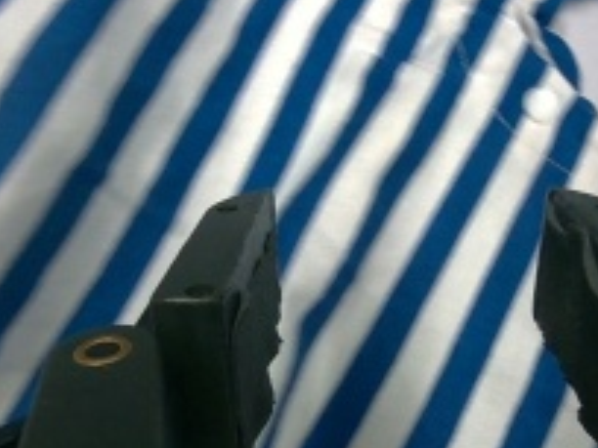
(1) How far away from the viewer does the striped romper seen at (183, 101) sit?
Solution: 165 millimetres
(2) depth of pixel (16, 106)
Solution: 158 millimetres
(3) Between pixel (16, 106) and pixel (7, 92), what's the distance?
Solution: 5 millimetres
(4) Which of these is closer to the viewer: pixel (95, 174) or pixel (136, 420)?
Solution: pixel (136, 420)
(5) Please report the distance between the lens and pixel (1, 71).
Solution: 162 millimetres
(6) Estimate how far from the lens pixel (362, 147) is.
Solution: 161 millimetres
